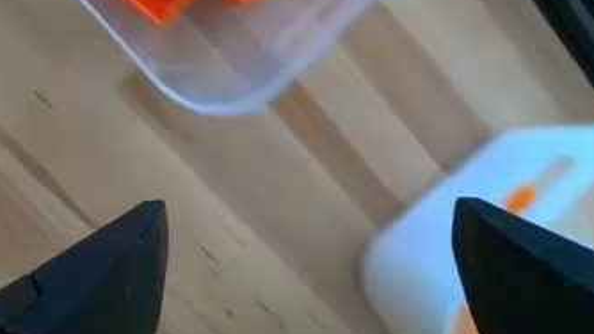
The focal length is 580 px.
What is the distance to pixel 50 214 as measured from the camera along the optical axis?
0.234m

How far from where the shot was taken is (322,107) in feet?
0.891

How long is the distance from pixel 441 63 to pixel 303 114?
79 millimetres

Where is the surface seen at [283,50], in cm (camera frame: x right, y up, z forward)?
(-0.6, 5.4, 26.1)

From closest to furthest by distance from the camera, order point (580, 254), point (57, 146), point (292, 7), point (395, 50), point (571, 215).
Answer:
point (580, 254), point (57, 146), point (292, 7), point (395, 50), point (571, 215)

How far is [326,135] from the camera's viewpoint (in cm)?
27.4

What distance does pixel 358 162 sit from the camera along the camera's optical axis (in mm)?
281

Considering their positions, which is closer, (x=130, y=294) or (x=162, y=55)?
(x=130, y=294)

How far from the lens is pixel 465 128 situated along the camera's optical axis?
0.300 m

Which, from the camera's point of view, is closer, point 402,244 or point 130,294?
point 130,294

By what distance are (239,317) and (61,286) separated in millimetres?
205

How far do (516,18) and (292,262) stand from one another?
0.563 ft

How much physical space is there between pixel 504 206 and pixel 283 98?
10.4cm

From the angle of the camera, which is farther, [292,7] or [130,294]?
[292,7]

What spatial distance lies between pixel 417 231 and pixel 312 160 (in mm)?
57

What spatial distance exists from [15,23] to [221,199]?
11.3 centimetres

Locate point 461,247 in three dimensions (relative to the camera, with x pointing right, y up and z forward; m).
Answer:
(0.029, -0.014, 0.105)

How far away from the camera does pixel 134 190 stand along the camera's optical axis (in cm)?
24.5

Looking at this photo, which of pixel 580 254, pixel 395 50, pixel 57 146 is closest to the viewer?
pixel 580 254

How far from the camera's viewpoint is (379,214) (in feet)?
0.949

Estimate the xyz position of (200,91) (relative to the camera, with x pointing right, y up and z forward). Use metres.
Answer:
(-0.043, 0.033, 0.250)

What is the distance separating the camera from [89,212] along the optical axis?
9.41 inches

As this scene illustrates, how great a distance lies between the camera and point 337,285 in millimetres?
285
